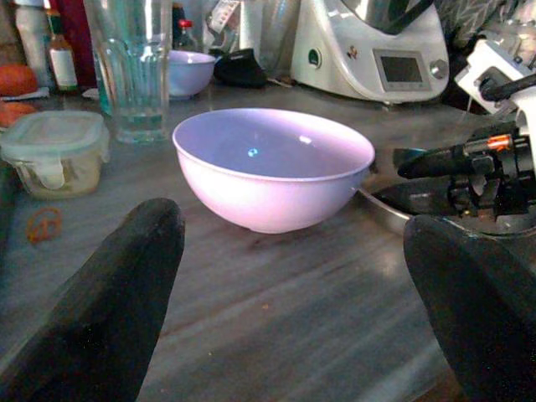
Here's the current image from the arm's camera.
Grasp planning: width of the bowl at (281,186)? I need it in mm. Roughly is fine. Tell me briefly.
Approximately 115 mm.
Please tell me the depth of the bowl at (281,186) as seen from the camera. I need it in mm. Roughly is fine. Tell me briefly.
Looks like 188 mm.
